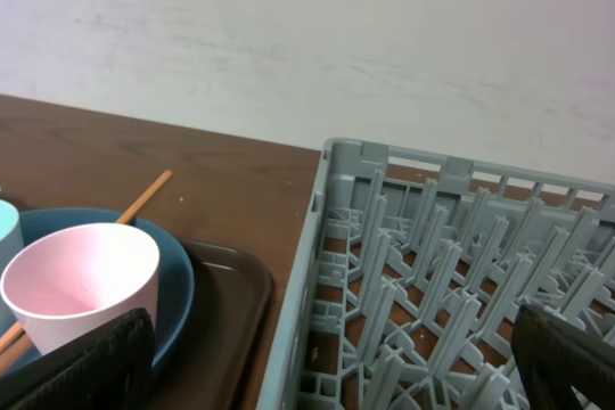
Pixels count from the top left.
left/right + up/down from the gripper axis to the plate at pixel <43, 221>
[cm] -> Shift 22.5 cm left and 6.3 cm down.
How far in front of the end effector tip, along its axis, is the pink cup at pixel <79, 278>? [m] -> That'd be 0.122 m.
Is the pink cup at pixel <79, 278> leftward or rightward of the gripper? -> Easy: left.
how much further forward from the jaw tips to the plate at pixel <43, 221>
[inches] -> Something like 7.3 in.
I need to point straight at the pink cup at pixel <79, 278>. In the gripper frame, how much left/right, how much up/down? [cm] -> Go 15.9 cm left and 7.1 cm down.
